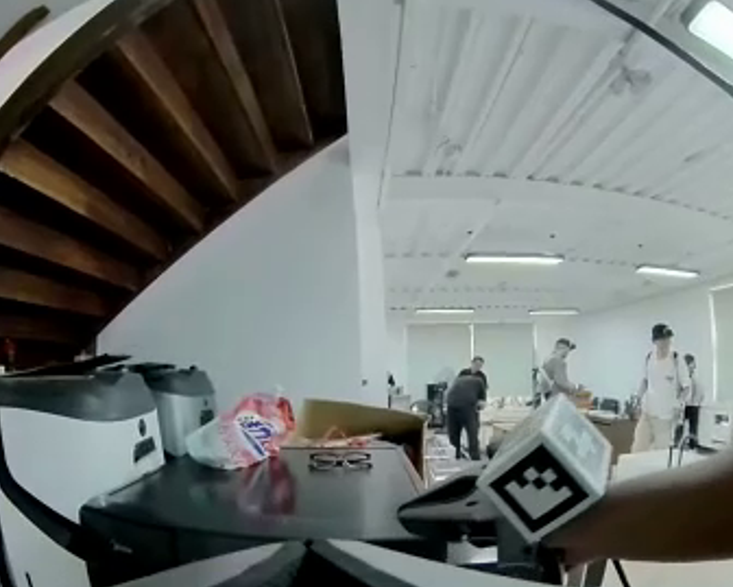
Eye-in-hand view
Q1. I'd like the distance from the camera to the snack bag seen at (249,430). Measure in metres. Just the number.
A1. 0.69

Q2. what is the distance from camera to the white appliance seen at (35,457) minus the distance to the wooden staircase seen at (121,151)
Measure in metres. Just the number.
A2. -0.66

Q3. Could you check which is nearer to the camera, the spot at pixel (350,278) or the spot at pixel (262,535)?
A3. spot at pixel (262,535)

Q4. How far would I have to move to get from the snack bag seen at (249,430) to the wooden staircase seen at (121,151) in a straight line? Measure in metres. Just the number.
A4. 1.23

